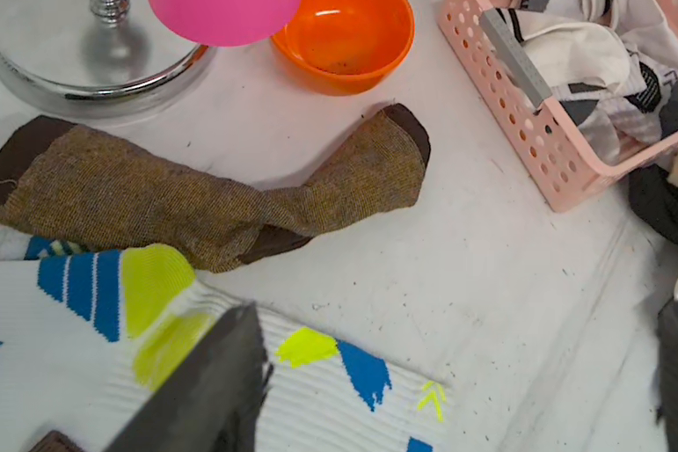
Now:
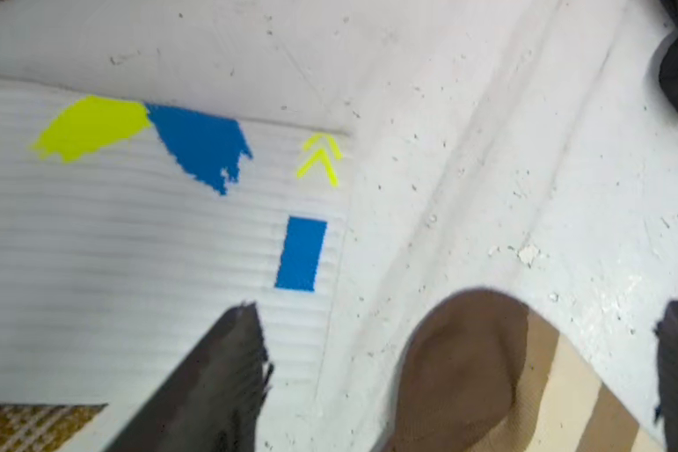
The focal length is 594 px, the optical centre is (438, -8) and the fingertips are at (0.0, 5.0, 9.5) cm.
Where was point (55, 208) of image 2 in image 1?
[282, 397]
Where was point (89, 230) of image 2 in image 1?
[298, 416]
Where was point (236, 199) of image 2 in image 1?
[379, 417]
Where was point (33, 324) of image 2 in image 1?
out of view
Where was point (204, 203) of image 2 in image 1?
[361, 415]
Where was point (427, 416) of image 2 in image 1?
out of view
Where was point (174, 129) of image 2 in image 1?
[350, 359]
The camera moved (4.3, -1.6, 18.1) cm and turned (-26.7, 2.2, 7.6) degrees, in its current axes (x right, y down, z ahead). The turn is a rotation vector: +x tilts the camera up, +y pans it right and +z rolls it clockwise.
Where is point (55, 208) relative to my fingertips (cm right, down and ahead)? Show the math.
Match in image 1: (282, 397)
Lens distortion: small
Without the rotation = (282, 397) rotated by (26.7, -2.2, -7.6) degrees = (316, 88)
Parallax in x = 316 - 55 = 261 px
Pixels from centre = 316 - 438 = -122 px
Depth = (focal length * move right - pixels from centre * move ahead) / parallax = (594 * 4.3 - (-122) * 18.1) / 261 = (2554.2 - (-2208.2)) / 261 = 4762.4 / 261 = 18.2 cm
Right of the camera: about -11.8 cm
Down from the camera: about 6.2 cm
Offset = (right, down, depth) - fingertips = (-11.8, 6.2, 18.2) - (0.0, 5.0, 9.5) = (-11.8, 1.2, 8.7) cm
Between the fingers? no
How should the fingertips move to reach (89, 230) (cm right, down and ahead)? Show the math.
Match in image 1: (298, 416)
Lens distortion: small
Without the rotation = (298, 416) rotated by (26.7, -2.2, -7.6) degrees = (332, 99)
Parallax in x = 332 - 89 = 243 px
Pixels from centre = 332 - 438 = -106 px
Depth = (focal length * move right - pixels from centre * move ahead) / parallax = (594 * 4.3 - (-106) * 18.1) / 243 = (2554.2 - (-1918.6)) / 243 = 4472.8 / 243 = 18.4 cm
Right of the camera: about -10.9 cm
Down from the camera: about 6.9 cm
Offset = (right, down, depth) - fingertips = (-10.9, 6.9, 18.4) - (0.0, 5.0, 9.5) = (-10.9, 1.9, 8.9) cm
Between the fingers? no
